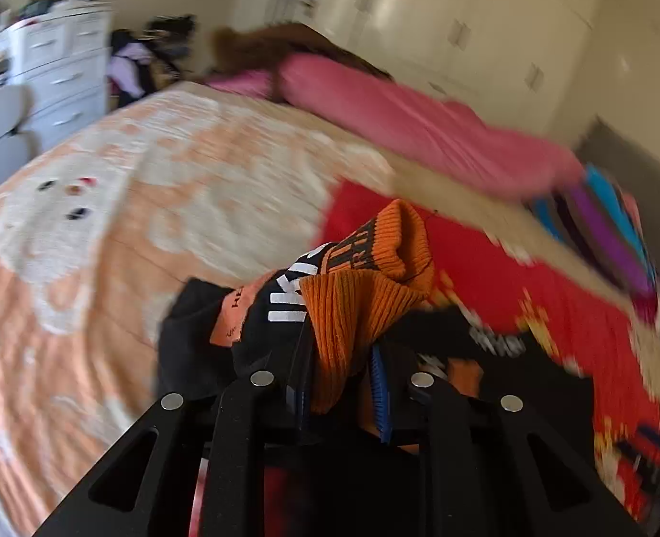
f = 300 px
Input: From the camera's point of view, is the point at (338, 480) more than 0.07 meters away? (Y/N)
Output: Y
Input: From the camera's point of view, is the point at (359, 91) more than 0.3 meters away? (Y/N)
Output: Y
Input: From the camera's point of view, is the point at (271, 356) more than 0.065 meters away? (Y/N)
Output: Y
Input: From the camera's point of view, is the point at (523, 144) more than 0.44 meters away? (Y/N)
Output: Y
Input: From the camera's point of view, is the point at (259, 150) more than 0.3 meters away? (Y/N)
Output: Y
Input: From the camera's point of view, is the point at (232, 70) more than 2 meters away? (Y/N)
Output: N
